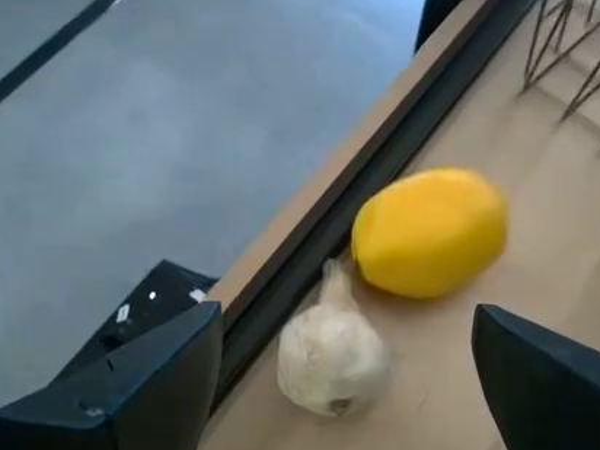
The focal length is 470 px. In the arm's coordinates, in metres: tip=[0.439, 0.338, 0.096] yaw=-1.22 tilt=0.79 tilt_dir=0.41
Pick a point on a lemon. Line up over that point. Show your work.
Lemon: pixel (430, 233)
Spot straight below the gripper: (334, 370)
Offset right in the image ~ 0.038 m
Offset up in the image ~ 0.051 m
Image right, in the arm's axes = (cos(yaw), sin(yaw)) = (cos(-1.22), sin(-1.22)) = (0.344, -0.939)
Image up, in the arm's axes = (-sin(yaw), cos(yaw)) = (0.939, 0.344)
Move = offset right * image right + offset up * image up = 0.038 * (0.344, -0.939) + 0.051 * (0.939, 0.344) = (0.061, -0.018) m
New position = tip + move = (0.439, 0.338) + (0.061, -0.018) = (0.500, 0.320) m
Length of the move = sqrt(0.061**2 + (-0.018)**2) = 0.064 m
Lined up before the move (within 0.02 m)? 0.064 >= 0.02, so no
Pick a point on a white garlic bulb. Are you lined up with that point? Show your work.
White garlic bulb: pixel (331, 357)
Spot straight below the gripper: (334, 370)
Offset right in the image ~ -0.001 m
Offset up in the image ~ 0.005 m
Image right, in the arm's axes = (cos(yaw), sin(yaw)) = (cos(-1.22), sin(-1.22)) = (0.344, -0.939)
Image up, in the arm's axes = (-sin(yaw), cos(yaw)) = (0.939, 0.344)
Move = offset right * image right + offset up * image up = -0.001 * (0.344, -0.939) + 0.005 * (0.939, 0.344) = (0.004, 0.003) m
New position = tip + move = (0.439, 0.338) + (0.004, 0.003) = (0.443, 0.341) m
Length of the move = sqrt(0.004**2 + 0.003**2) = 0.005 m
Lined up (within 0.02 m)? 0.005 < 0.02, so yes
